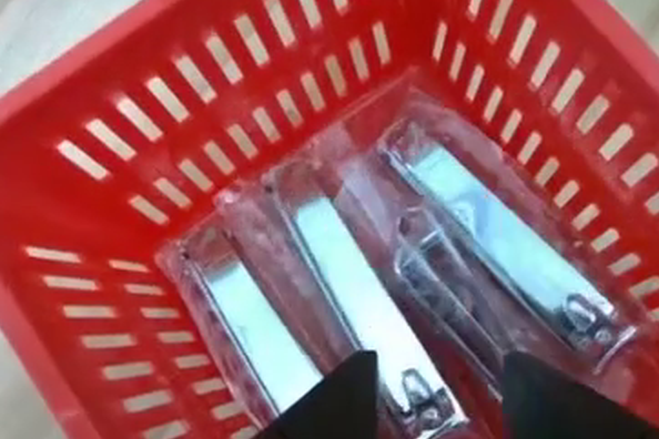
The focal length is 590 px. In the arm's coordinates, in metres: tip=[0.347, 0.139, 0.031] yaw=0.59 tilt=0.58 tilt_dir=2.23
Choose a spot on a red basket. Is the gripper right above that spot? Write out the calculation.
Red basket: pixel (64, 183)
Where the gripper would land: (441, 389)
Gap right in the image ≈ -0.074 m
Gap up in the image ≈ 0.039 m
Image right, in the arm's axes = (cos(yaw), sin(yaw)) = (cos(0.59), sin(0.59)) = (0.831, 0.556)
Image up, in the arm's axes = (-sin(yaw), cos(yaw)) = (-0.556, 0.831)
Move = gap right × image right + gap up × image up = -0.074 × (0.831, 0.556) + 0.039 × (-0.556, 0.831) = (-0.083, -0.009) m
New position = tip + move = (0.347, 0.139) + (-0.083, -0.009) = (0.264, 0.130) m
Length of the move = √((-0.083)² + (-0.009)²) = 0.083 m
Lined up (within 0.02 m)? 0.083 ≥ 0.02, so no
